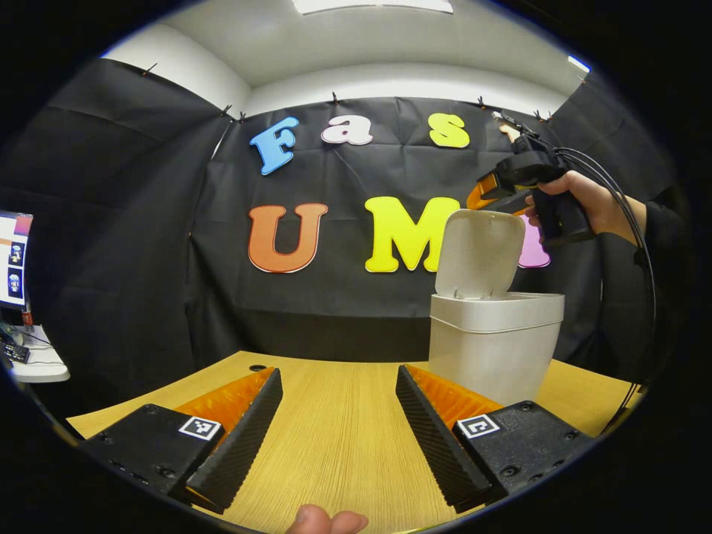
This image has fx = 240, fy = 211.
The distance from the camera to the wooden desktop near <345, 445> is 28.2 centimetres.
Taking depth into account, the wooden desktop near <345, 445> and the white bin near <494, 348> are 28.7 centimetres apart.
The point at <242, 156> sits 89.2 centimetres from the camera.
The estimated depth of the white bin near <494, 348> from the camera is 25.0 centimetres.
From where the picture was taken, the point at <363, 351> is about 69.8 centimetres away.
Of the point at <281, 197> and the point at <206, 422>, the one nearer the lens is the point at <206, 422>.
The 3D distance between the point at <281, 197> and the point at <295, 139> comes to 34.2 centimetres.
